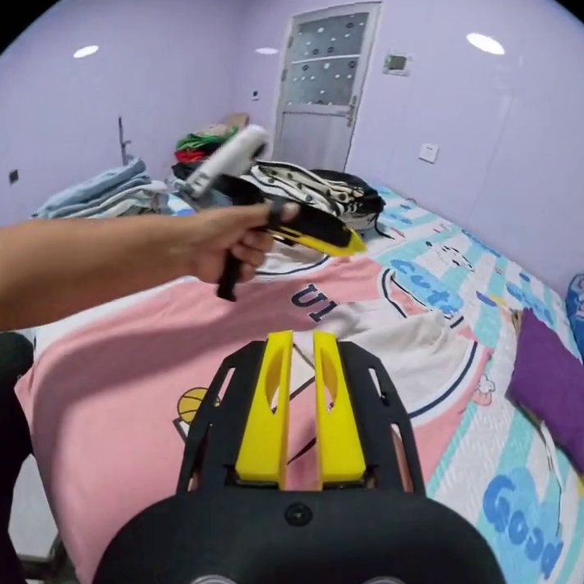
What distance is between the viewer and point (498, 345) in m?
0.313

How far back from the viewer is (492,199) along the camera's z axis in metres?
0.772

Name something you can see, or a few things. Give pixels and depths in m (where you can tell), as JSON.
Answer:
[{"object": "purple cushion", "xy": [558, 394]}, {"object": "pink short sleeve", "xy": [137, 394], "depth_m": 0.193}]

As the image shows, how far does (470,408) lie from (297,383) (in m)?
0.229

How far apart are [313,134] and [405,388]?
1682 millimetres

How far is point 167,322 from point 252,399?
9.70 inches

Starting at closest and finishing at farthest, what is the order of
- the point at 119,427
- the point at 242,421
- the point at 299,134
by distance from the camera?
the point at 242,421 < the point at 119,427 < the point at 299,134

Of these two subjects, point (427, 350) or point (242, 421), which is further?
point (427, 350)

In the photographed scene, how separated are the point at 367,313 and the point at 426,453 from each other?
0.209m

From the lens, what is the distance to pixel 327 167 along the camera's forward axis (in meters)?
1.437

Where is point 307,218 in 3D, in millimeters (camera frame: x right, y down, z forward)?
(14, -69, 213)

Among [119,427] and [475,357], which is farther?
[475,357]

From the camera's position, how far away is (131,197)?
46.1cm

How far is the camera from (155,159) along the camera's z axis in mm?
1760

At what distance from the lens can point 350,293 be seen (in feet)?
1.225

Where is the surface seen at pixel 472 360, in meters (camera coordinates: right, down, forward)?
(0.262, 0.087, 0.264)

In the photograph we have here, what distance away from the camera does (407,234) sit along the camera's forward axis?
653 mm

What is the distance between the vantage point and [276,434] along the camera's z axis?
0.062m
